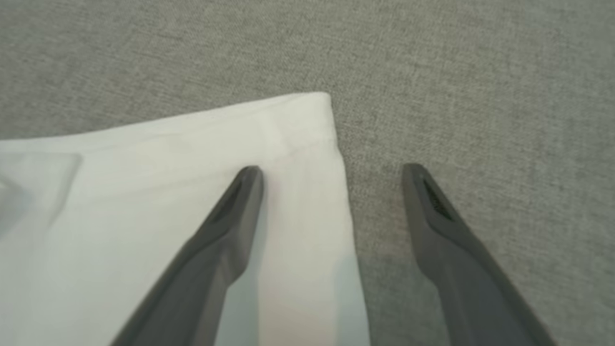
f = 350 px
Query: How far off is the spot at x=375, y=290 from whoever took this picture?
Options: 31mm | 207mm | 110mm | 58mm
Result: 110mm
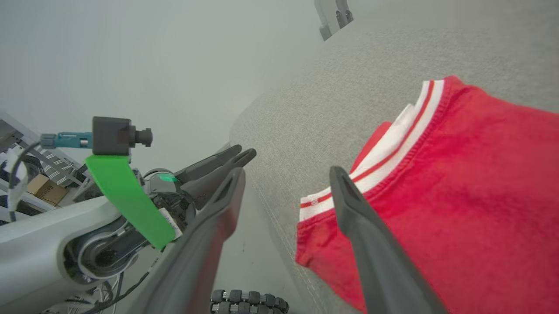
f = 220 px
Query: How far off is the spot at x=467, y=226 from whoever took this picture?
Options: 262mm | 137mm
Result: 137mm
